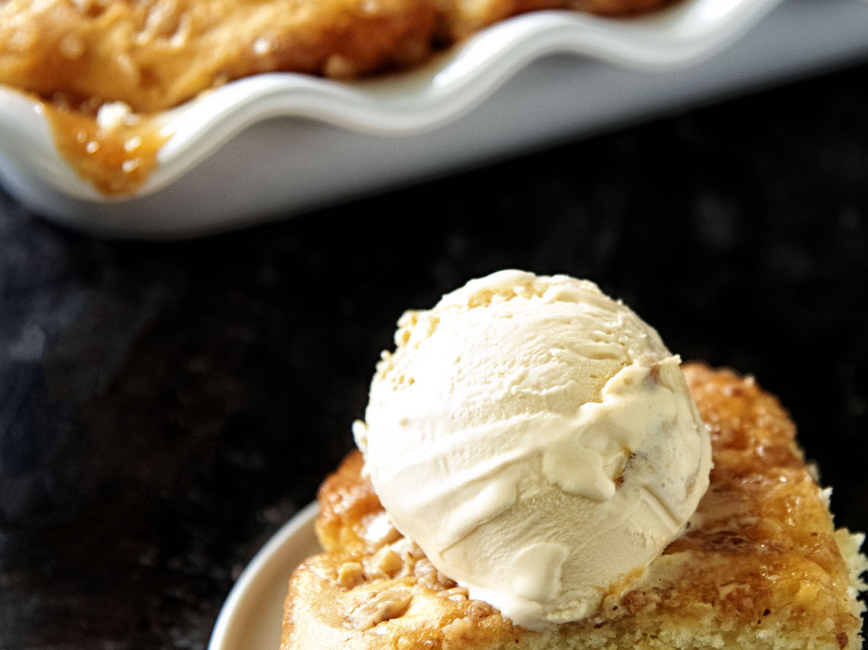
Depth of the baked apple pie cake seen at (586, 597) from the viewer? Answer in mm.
470

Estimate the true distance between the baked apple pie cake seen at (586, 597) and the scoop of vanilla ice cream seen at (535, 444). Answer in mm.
34

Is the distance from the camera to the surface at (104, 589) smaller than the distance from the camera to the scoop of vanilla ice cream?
no

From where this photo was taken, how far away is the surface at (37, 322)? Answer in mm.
621

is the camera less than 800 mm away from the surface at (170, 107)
yes

